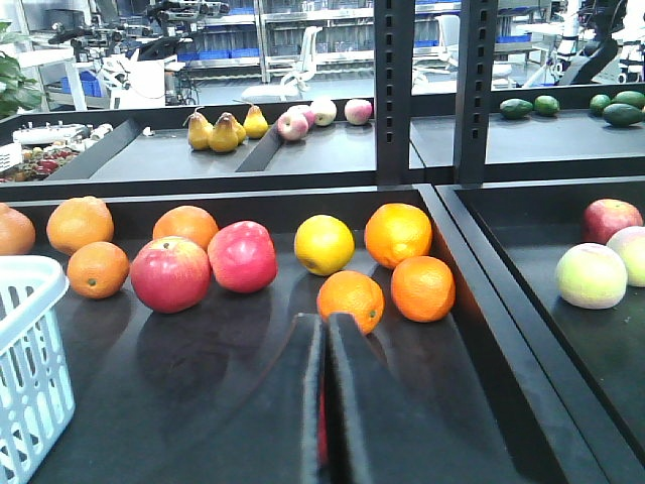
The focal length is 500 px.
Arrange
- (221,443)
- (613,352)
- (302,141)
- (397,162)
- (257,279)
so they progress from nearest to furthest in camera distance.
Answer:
(221,443), (613,352), (257,279), (397,162), (302,141)

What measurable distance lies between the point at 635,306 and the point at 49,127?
1.455m

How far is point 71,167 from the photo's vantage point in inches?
44.61

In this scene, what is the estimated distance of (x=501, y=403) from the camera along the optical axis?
43.3 cm

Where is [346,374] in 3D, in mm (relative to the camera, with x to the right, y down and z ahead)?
(5, 26, 88)

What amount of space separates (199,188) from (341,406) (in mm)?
867

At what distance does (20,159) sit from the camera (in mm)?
1146

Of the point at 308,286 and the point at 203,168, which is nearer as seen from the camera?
the point at 308,286

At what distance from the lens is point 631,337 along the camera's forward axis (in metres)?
0.541

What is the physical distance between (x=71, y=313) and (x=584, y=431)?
1.912 ft

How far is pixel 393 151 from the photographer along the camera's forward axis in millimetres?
803

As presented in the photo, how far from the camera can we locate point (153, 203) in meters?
0.818

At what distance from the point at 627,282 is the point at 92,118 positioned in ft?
4.815

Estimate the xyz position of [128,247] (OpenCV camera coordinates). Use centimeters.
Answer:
(-31.0, 3.3, 81.8)

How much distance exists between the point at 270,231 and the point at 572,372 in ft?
1.729

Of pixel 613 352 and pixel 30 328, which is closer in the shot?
pixel 30 328

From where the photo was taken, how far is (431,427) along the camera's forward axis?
0.072 metres

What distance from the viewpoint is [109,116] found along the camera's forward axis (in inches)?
60.56

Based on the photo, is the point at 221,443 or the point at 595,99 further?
the point at 595,99

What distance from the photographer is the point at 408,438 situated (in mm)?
68

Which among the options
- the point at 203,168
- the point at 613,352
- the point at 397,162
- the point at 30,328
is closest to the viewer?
the point at 30,328

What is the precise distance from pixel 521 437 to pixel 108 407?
37.2cm

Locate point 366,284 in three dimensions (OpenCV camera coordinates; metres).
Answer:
(0.051, 0.063, 0.543)
